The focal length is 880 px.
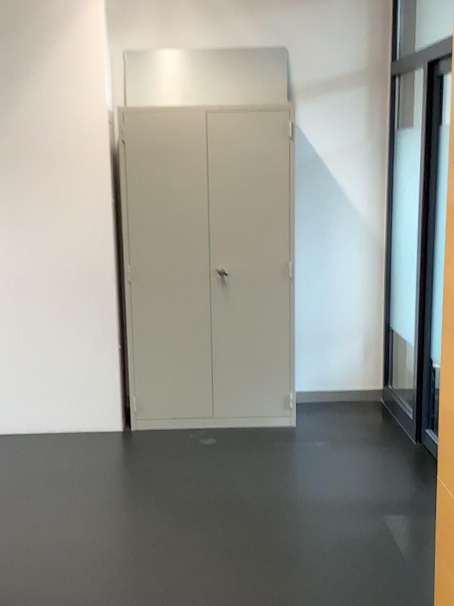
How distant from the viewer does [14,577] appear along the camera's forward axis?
3.38m

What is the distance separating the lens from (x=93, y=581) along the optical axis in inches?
132

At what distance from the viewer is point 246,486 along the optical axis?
4.36 m

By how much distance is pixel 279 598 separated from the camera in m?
3.22

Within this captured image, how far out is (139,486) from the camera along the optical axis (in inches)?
172

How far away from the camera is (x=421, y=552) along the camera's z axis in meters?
3.56

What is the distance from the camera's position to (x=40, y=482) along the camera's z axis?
4424mm
